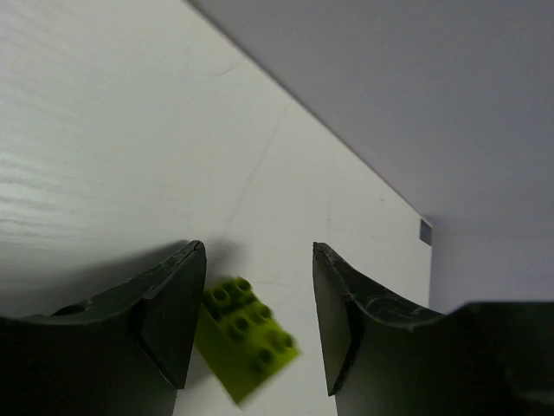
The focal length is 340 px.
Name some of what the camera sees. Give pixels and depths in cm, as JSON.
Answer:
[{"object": "yellow-green lego", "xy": [247, 339], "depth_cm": 13.5}]

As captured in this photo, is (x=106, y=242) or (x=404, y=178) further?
(x=404, y=178)

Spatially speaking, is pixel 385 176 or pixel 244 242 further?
pixel 385 176

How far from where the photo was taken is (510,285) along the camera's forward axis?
0.602 metres

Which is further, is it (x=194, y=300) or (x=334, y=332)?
(x=194, y=300)

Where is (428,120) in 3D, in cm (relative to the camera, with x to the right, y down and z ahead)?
(10.8, -6.2, 23.0)

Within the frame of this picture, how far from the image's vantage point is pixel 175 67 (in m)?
0.142

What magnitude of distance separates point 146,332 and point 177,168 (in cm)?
8.0

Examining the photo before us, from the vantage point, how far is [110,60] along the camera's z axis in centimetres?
11.8

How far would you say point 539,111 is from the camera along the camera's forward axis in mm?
201

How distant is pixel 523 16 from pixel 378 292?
132 millimetres

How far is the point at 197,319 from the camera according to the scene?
0.133 m

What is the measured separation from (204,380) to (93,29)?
15.0 cm

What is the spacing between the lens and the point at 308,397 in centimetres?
24.2

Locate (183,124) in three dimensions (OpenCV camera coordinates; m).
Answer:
(-0.037, -0.037, 0.146)

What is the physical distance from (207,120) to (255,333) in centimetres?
9.7

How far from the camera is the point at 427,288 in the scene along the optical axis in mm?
599

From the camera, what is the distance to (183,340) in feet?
0.364
